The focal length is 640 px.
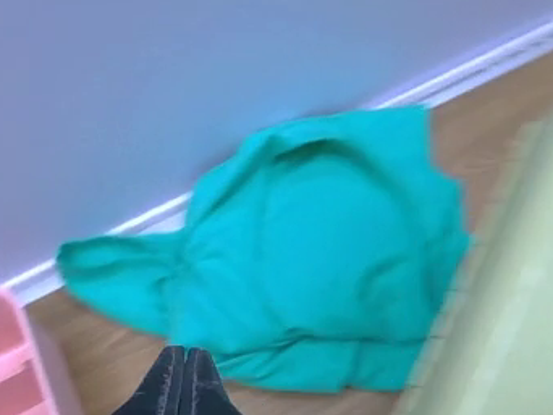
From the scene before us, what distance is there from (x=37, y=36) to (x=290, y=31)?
0.567 feet

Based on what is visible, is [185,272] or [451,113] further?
[451,113]

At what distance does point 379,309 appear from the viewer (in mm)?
444

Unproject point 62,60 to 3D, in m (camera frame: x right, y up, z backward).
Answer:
(-0.127, 0.086, -0.375)

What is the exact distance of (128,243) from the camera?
49.7cm

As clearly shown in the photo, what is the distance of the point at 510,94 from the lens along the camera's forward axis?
0.553 meters

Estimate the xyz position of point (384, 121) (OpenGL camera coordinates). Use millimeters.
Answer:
(85, 67, -530)

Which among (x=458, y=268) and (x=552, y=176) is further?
(x=458, y=268)

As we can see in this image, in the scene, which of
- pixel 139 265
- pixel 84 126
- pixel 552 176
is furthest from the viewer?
pixel 139 265

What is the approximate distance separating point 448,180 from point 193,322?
0.225 metres

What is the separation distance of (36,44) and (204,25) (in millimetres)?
105

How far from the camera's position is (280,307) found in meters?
0.431

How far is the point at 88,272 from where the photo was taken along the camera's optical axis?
0.490 meters

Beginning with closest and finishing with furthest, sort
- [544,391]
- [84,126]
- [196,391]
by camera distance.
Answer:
[196,391], [544,391], [84,126]

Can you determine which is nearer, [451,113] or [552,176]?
[552,176]

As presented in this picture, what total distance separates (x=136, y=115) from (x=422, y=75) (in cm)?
25.5

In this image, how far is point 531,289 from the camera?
10.44 inches

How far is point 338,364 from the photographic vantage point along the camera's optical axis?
43.4 centimetres

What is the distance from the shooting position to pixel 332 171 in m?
0.493

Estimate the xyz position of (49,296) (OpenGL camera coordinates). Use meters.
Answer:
(-0.191, -0.074, -0.512)

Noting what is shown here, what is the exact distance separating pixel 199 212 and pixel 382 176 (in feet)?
0.459

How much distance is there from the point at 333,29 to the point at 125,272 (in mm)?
239

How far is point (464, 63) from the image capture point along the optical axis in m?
0.569
